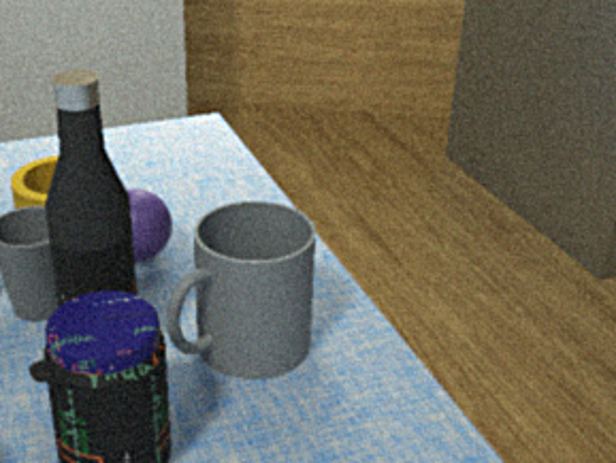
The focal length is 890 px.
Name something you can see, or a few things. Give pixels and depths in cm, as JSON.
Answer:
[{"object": "mug", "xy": [250, 295], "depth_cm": 64.0}, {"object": "cup", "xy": [24, 261], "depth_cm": 69.0}]

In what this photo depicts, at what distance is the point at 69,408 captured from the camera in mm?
536

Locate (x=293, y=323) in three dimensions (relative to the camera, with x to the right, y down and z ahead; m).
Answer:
(-0.011, 0.069, 0.667)

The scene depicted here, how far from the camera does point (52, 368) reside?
532mm

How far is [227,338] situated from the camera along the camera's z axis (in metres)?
0.66

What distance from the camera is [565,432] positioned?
173.7 cm

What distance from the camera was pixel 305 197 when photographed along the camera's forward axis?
8.228 feet

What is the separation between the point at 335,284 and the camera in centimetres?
79.5

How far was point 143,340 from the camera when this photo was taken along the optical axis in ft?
1.74

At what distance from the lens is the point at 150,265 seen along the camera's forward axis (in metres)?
0.81
